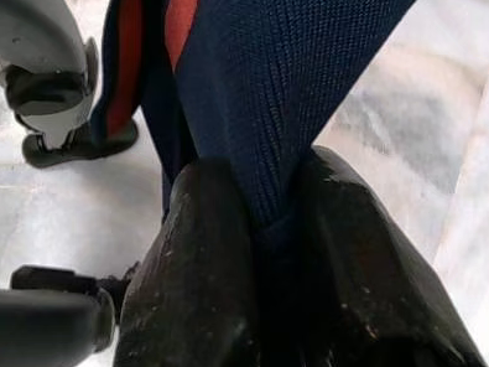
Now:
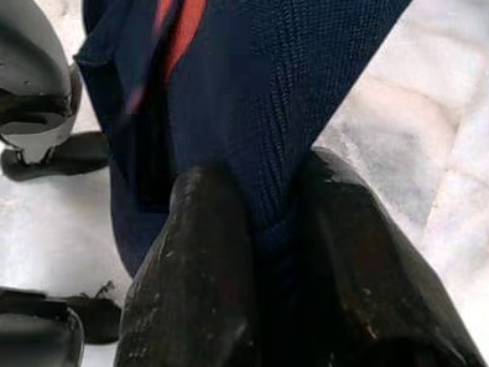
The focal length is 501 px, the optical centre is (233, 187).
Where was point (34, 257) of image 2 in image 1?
[60, 242]
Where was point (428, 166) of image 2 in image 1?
[454, 132]
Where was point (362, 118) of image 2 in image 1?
[382, 85]
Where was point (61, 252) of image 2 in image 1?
[87, 236]
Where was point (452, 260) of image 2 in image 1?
[483, 227]
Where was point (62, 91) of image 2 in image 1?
[78, 67]
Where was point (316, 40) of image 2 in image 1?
on the gripper
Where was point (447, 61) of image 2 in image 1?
[469, 22]
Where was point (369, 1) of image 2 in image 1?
on the gripper
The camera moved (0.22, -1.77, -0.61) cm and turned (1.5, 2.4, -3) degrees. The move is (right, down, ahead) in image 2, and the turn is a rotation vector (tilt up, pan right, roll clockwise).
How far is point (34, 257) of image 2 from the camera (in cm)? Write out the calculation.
Same point in image 1: (60, 242)
Lens distortion: small
Without the rotation = (60, 242) rotated by (-1.5, -2.4, 3) degrees = (33, 246)
Disparity in y = 246 - 257 = -11 px
Pixels from centre = 246 - 187 = 59 px
Depth = (focal length * move down - pixels from centre * move ahead) / disparity = (501 * (-1.77) - 59 * (-0.61)) / (-11) = (-886.77 - (-35.99)) / (-11) = -850.78 / (-11) = 77.3 cm
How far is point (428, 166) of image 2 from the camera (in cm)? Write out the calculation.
Same point in image 1: (454, 132)
Lens distortion: small
Without the rotation = (454, 132) rotated by (-1.5, -2.4, 3) degrees = (431, 157)
Disparity in y = 157 - 166 = -9 px, too small to triangulate
Depth: about 88.8 cm
